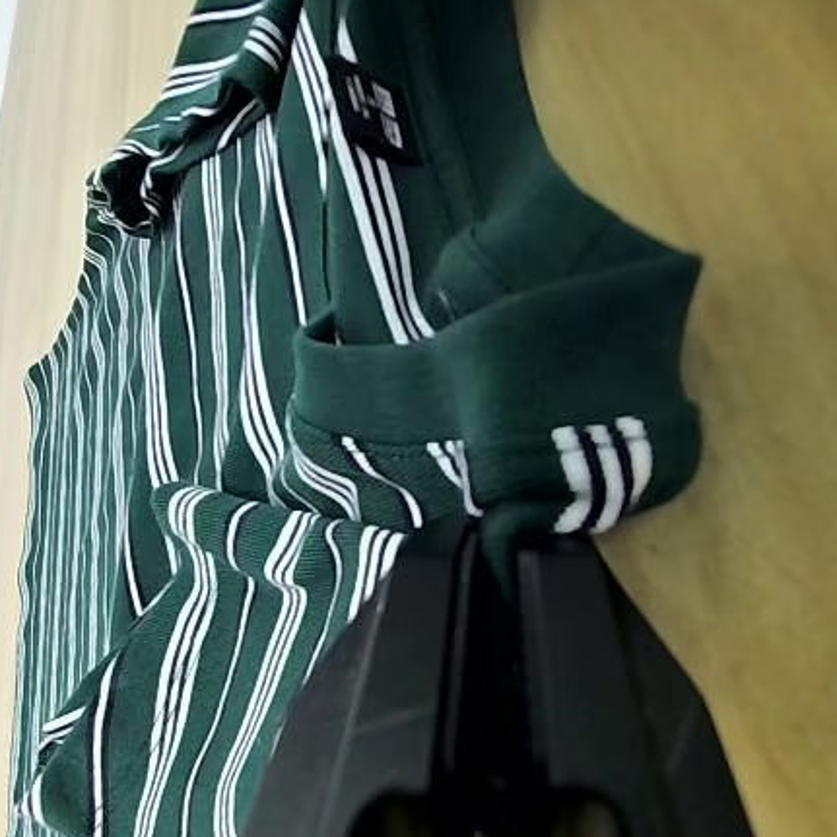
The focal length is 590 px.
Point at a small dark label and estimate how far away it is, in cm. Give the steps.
Location: (373, 111)
Edges: (340, 119), (404, 103)
Apparent span = √((404 − 340)² + (119 − 103)²) = 66 px
Physical span ≈ 1.5 cm
Distance from the camera = focal length × physical span ÷ apparent span = 590 × 1.5 ÷ 66 = 13.4 cm
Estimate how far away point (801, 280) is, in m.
0.093
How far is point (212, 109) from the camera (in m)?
0.219
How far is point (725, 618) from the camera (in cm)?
9.6
